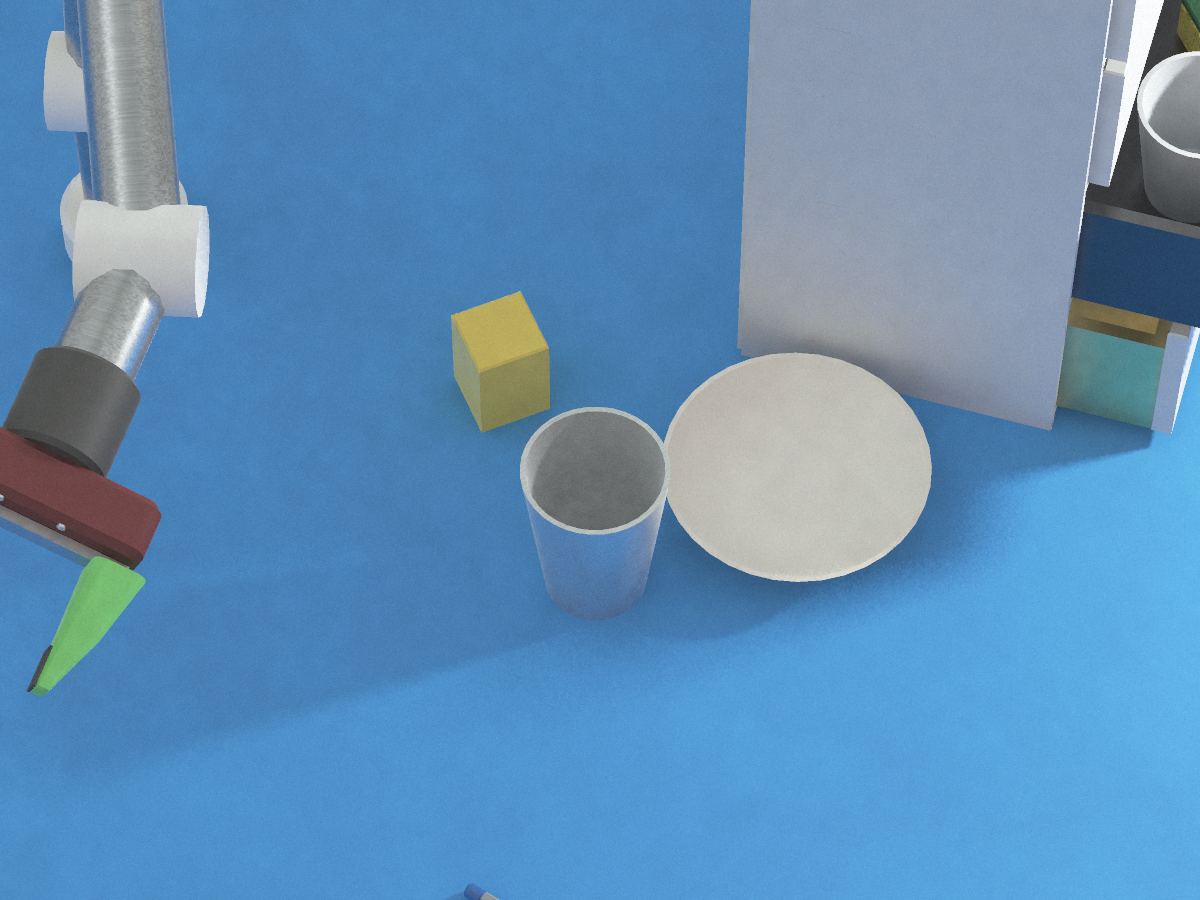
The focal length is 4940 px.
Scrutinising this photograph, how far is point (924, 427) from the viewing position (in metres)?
2.89

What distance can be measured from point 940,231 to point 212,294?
1.512 feet

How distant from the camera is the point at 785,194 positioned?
108.93 inches

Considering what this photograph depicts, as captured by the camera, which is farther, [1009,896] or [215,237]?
[215,237]

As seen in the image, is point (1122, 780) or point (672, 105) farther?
point (672, 105)

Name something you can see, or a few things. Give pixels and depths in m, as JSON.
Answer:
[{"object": "cup", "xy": [595, 507], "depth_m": 2.826}, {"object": "block", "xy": [501, 361], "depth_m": 2.834}]

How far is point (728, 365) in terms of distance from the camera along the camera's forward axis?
9.553 feet

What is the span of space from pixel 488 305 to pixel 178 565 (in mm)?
233

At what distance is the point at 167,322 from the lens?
9.608 ft

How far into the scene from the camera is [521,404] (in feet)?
9.44

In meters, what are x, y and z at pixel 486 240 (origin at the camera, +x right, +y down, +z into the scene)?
(-0.068, -0.126, 2.960)

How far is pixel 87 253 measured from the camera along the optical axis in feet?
8.22

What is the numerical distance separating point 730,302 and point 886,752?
1.037 feet

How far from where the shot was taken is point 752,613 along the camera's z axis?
2821 millimetres

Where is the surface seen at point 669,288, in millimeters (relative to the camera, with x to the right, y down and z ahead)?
(41, -96, 2941)

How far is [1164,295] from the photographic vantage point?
276.5 cm

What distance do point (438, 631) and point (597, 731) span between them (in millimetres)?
112
